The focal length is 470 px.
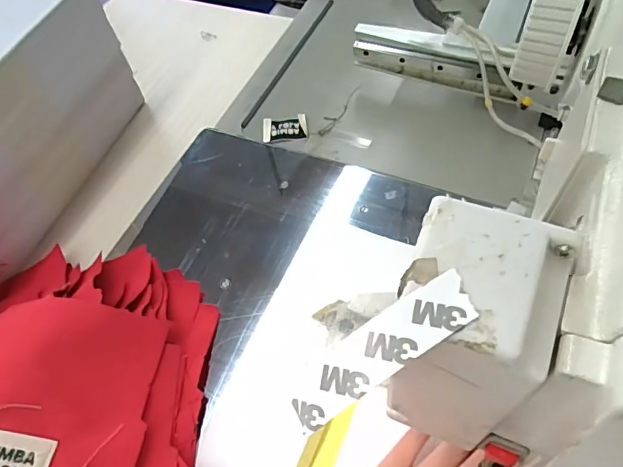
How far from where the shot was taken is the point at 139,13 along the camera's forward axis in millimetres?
695

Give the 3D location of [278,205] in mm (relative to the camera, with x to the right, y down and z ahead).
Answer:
(-33, -27, 465)

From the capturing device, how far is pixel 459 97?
50.5 cm

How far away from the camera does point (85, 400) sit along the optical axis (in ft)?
1.069

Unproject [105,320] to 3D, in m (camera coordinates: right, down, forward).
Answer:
(-0.157, 0.066, 0.361)

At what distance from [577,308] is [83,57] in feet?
1.672

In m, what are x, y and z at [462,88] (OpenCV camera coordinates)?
(0.158, -0.152, 0.494)

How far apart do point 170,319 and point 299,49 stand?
39.2cm

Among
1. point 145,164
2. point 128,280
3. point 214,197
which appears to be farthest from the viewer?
point 145,164

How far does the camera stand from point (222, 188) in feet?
1.580

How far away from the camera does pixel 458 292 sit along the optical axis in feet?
0.426

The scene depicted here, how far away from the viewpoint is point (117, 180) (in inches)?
21.22

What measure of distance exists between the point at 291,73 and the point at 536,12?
36.9 cm

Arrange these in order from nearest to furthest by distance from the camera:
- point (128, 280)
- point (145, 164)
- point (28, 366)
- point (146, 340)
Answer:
point (28, 366) → point (146, 340) → point (128, 280) → point (145, 164)

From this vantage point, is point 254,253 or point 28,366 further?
point 254,253

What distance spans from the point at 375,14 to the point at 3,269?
52.3 centimetres

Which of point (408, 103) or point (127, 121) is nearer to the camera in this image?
point (408, 103)

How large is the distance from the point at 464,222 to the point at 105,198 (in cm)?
47.4

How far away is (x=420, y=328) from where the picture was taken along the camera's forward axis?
126 mm

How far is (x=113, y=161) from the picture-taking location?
55.1cm

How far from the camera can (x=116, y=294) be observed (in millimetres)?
396

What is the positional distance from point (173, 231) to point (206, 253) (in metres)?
0.041

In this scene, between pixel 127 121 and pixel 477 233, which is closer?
pixel 477 233
